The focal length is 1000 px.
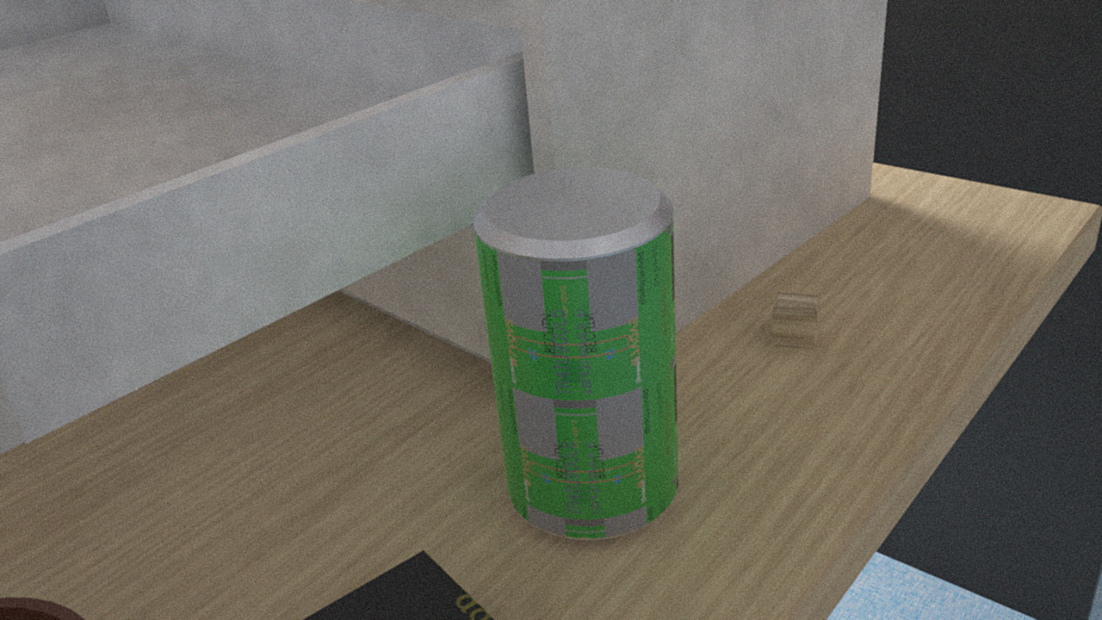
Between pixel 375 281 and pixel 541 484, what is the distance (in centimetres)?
17.9

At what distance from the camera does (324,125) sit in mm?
335

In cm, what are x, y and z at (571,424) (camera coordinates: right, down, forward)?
(0.7, 3.8, 33.5)

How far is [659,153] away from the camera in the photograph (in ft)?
1.418

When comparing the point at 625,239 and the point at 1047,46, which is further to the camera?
the point at 1047,46

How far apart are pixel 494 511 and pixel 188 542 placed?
117mm

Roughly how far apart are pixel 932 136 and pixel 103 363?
848mm

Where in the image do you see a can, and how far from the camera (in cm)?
(583,348), 31.9 cm

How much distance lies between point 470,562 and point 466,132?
0.517ft

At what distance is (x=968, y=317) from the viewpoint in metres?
0.476

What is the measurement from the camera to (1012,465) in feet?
3.475

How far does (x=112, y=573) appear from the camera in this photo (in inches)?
14.61

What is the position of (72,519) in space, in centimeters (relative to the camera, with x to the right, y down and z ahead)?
(-19.0, 8.3, 39.9)

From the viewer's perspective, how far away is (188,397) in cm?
47.0

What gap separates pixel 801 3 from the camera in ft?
1.573

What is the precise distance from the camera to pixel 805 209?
0.545 meters

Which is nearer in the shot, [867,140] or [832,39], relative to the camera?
[832,39]

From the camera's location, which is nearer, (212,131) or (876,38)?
(212,131)
